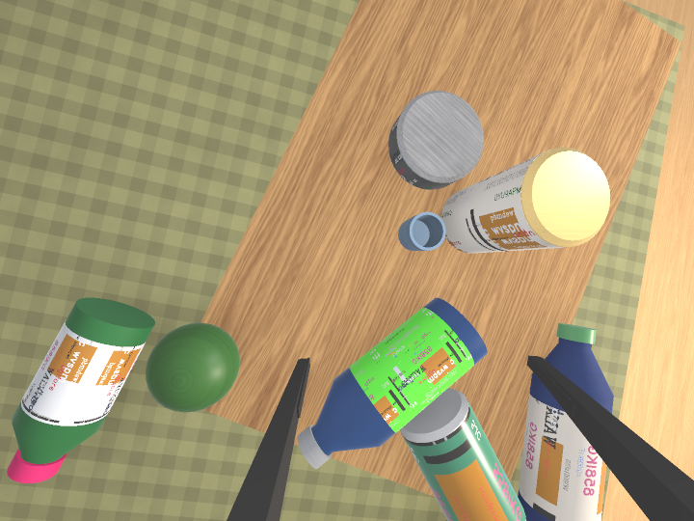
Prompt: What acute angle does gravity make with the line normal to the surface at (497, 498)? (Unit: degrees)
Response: 18

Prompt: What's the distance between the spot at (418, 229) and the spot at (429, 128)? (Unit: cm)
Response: 9.2

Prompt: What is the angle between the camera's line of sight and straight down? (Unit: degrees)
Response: 9

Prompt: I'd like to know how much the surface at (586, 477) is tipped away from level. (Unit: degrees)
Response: 12

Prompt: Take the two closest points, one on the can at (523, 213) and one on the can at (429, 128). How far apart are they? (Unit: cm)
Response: 1.0

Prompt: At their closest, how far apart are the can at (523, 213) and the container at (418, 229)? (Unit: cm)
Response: 1.1

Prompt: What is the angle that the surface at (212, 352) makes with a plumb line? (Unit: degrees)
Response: 42

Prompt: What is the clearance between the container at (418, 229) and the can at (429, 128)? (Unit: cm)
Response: 2.9

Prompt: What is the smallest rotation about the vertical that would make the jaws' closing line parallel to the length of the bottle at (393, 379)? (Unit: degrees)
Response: 35

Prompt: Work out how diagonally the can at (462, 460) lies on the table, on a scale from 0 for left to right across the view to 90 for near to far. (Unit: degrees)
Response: 62

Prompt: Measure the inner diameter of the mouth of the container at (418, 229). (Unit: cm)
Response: 2.9

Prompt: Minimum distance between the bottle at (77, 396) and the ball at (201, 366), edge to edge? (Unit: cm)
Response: 1.2

